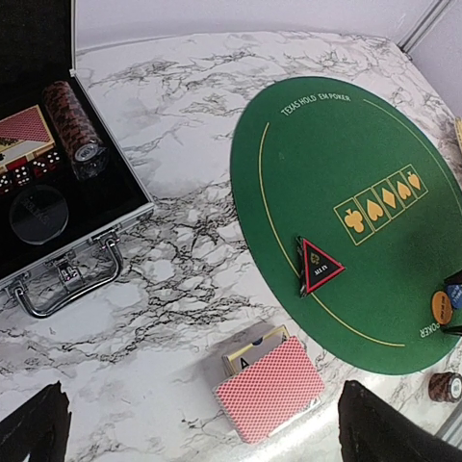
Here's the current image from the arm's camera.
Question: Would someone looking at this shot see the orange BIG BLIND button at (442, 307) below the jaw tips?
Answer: No.

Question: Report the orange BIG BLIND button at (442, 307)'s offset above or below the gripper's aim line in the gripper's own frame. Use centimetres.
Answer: Move 15.8cm down.

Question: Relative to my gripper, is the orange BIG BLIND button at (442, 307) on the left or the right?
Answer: Pretty sure it's right.

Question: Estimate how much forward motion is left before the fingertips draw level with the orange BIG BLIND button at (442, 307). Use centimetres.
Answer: 23.3cm along the approach axis.

